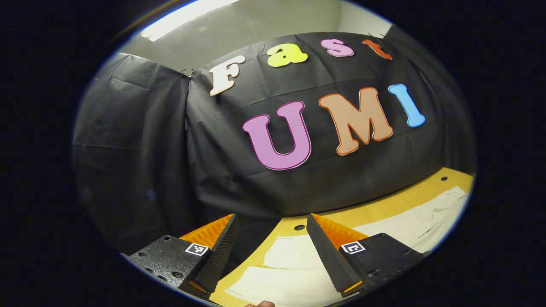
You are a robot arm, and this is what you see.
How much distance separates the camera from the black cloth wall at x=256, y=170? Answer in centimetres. About 66.1 centimeters.
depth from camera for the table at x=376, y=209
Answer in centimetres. About 46.6 centimeters.
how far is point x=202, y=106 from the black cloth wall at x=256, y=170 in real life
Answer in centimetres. About 54.9 centimeters.
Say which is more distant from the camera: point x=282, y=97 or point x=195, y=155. Point x=195, y=155.
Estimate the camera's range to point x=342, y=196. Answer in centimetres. About 59.5 centimeters.
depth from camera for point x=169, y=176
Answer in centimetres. About 55.5 centimeters.
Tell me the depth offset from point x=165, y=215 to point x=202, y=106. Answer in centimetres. About 24.7 centimeters.
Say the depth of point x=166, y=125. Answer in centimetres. About 57.7 centimeters.
